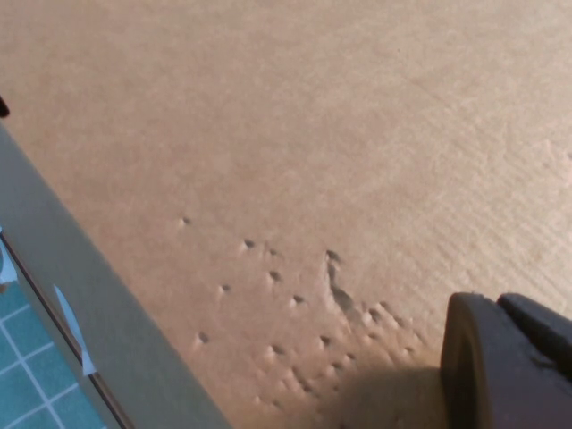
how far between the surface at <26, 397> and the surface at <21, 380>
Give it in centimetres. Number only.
1.3
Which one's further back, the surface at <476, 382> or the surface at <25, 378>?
surface at <25, 378>
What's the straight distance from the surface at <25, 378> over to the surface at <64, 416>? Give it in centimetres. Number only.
3.8
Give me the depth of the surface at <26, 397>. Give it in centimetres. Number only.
35.3
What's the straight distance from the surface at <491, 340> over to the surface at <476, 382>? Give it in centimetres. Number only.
1.1
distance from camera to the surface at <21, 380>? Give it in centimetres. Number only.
35.9
